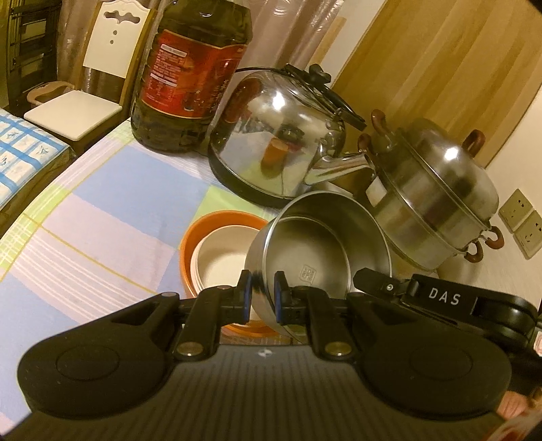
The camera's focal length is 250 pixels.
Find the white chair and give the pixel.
(88, 95)
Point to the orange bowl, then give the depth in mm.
(193, 244), 251 millimeters
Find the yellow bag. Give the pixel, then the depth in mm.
Can't see any yellow bag.
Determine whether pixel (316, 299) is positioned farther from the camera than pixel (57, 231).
Nope.
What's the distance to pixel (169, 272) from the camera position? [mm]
284 millimeters.
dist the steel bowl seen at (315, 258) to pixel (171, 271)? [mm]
176 millimeters.
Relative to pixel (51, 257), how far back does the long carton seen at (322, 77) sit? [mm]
No long carton in this image.
